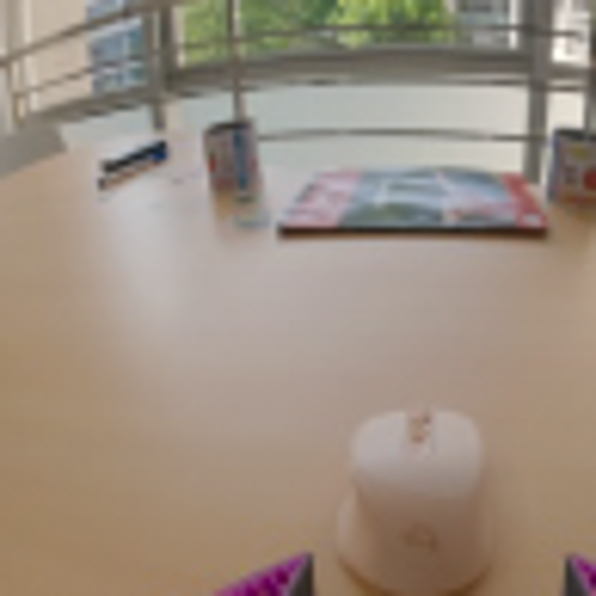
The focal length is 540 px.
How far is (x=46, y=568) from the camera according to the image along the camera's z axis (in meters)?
0.248

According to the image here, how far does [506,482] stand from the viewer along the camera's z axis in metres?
0.253

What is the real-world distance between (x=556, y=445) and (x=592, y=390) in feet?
0.195

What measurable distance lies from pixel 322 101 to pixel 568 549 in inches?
78.81

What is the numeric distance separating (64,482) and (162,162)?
0.731m

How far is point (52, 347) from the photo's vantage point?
17.54 inches

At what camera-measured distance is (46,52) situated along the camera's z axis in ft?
7.559

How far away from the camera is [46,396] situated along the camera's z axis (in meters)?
0.384

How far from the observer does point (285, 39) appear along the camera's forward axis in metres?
1.955

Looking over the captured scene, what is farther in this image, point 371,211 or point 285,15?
point 285,15

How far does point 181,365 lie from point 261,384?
0.070m

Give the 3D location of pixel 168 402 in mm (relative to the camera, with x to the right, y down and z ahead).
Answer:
(-90, 67, 354)

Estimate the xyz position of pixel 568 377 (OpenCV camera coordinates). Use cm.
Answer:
(17.4, 5.0, 31.4)

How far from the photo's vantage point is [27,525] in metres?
0.275

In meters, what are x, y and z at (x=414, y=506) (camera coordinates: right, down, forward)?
(0.047, 0.088, 0.211)

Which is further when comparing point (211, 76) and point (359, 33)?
point (211, 76)

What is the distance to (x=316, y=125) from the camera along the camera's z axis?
6.759ft

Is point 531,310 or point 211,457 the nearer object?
point 211,457

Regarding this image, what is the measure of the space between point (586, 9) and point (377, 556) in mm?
1949

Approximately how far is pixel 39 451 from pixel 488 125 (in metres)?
1.895

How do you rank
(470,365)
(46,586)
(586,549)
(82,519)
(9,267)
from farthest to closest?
(9,267) → (470,365) → (82,519) → (46,586) → (586,549)

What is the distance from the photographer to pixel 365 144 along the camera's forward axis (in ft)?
6.709

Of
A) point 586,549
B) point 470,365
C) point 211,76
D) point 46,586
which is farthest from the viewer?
point 211,76
